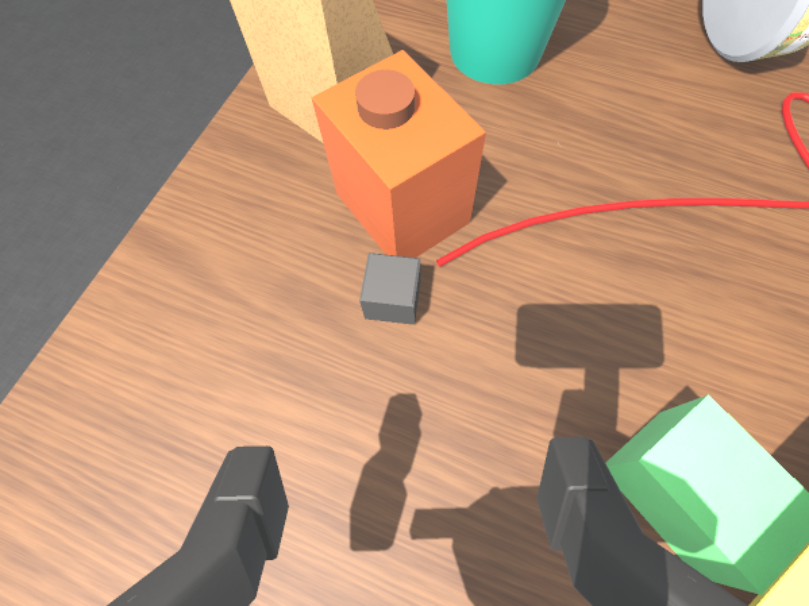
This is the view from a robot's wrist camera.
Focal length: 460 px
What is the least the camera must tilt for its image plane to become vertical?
66 deg
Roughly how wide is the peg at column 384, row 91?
2.5 cm
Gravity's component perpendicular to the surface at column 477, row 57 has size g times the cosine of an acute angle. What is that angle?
82 deg
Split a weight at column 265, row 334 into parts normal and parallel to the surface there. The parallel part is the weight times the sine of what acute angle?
0 deg
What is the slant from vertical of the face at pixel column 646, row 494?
0 deg
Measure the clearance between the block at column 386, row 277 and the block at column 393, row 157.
0.6 cm
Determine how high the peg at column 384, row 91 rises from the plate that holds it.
0.8 cm
